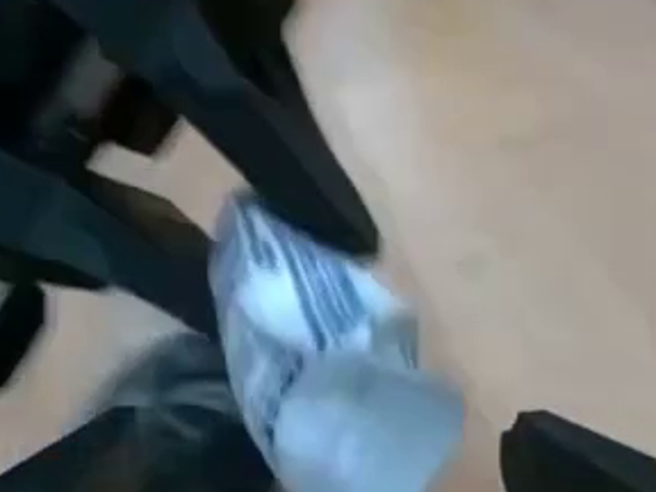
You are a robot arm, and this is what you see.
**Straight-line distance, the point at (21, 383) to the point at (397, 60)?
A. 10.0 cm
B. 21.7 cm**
B

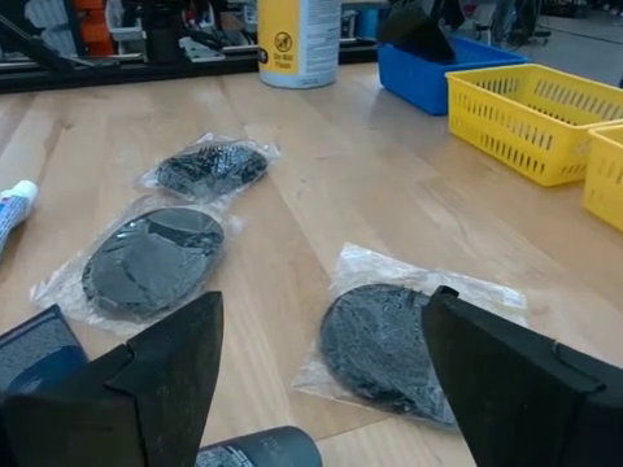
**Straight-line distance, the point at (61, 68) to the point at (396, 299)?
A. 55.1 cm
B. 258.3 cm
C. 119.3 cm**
A

